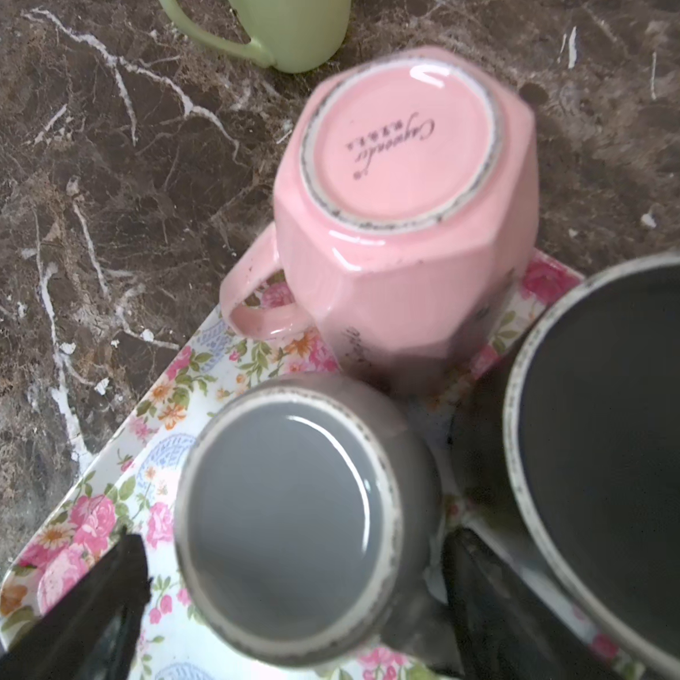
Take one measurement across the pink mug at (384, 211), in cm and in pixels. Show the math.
True size ≈ 6.9 cm
Endpoints: (280, 163), (521, 276)
Size in pixels = √((521 − 280)² + (276 − 163)²) = 266 px
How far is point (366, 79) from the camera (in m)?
0.100
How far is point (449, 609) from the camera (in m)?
0.091
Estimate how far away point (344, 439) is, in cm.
8.4
